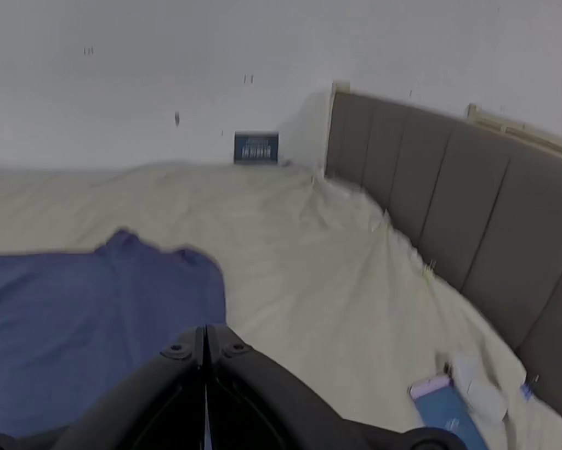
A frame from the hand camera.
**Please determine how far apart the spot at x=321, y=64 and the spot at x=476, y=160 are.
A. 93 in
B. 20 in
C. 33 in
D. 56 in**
C

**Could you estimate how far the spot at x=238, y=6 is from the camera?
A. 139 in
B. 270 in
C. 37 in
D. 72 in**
C

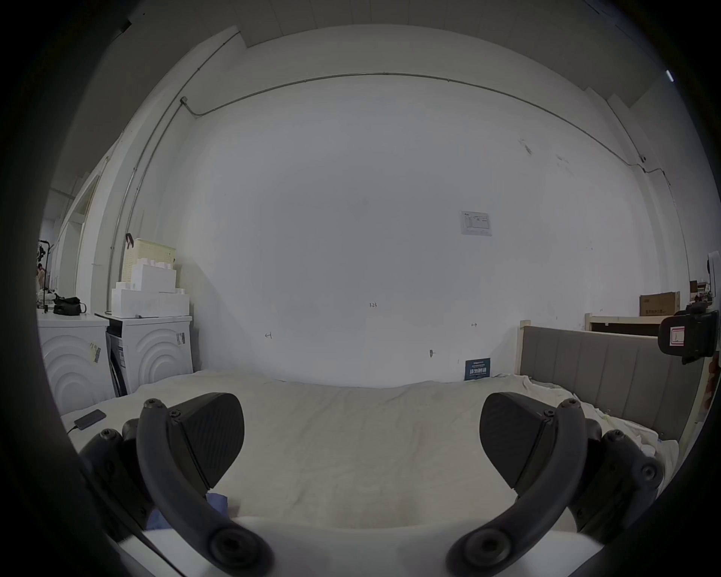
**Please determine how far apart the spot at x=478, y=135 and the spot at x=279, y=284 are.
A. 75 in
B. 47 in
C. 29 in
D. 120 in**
A

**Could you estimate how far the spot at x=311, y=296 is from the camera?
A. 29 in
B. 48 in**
B

